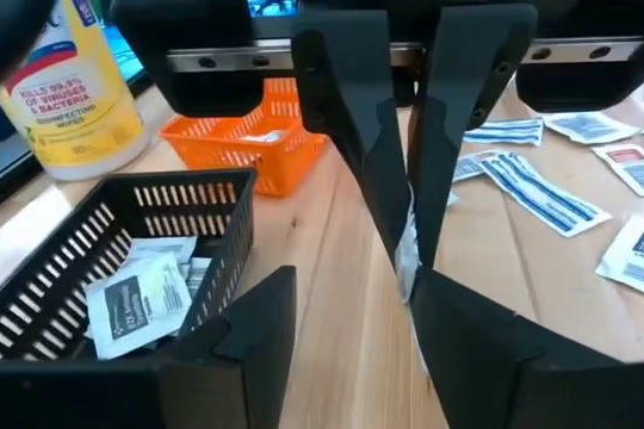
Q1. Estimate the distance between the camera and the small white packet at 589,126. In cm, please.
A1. Around 32.4 cm.

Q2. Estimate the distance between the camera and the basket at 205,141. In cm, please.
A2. Around 28.9 cm.

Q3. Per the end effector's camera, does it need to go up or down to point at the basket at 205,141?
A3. Up from the camera's view.

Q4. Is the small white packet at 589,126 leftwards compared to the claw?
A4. No.

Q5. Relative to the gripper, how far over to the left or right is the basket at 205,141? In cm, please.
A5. 9.7 cm to the left, roughly.

